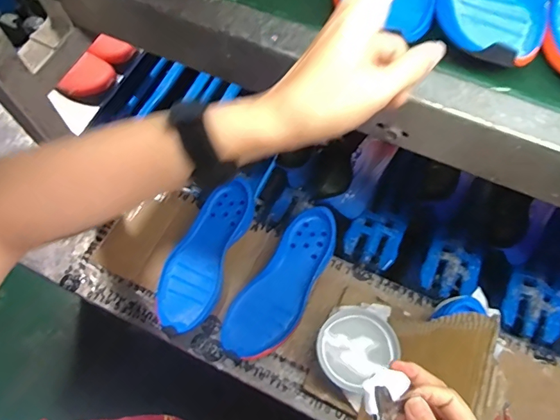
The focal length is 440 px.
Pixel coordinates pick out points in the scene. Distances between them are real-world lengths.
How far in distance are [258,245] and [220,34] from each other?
391 millimetres

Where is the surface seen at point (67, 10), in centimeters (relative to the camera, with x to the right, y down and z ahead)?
(-25.6, -24.0, 52.3)

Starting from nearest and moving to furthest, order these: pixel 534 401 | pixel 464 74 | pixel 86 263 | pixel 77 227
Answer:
pixel 77 227, pixel 464 74, pixel 534 401, pixel 86 263

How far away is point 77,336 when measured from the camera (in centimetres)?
142.9

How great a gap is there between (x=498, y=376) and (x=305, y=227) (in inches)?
13.29

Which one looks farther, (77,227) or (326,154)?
(326,154)

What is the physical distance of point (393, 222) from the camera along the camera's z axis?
0.80 m

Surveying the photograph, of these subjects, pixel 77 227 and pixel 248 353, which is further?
pixel 248 353

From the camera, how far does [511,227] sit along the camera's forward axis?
0.73 metres

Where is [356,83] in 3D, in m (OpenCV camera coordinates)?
(0.046, -0.077, 0.266)

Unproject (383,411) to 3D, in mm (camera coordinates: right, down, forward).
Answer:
(81, 158, 343)

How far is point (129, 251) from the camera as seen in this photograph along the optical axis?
74.0 cm

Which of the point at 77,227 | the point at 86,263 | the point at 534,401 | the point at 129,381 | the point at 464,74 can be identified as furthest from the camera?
the point at 129,381

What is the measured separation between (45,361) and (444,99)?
1495mm

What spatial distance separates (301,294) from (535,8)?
458mm

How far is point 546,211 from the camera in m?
0.75

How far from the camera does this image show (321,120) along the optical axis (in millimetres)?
271

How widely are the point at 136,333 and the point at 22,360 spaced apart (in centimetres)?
37.3

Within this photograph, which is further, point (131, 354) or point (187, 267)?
point (131, 354)

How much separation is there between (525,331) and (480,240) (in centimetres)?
16.0

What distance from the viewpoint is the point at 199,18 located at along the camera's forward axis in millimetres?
436

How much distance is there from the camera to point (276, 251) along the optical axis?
27.36 inches

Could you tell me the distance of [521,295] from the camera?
2.445ft
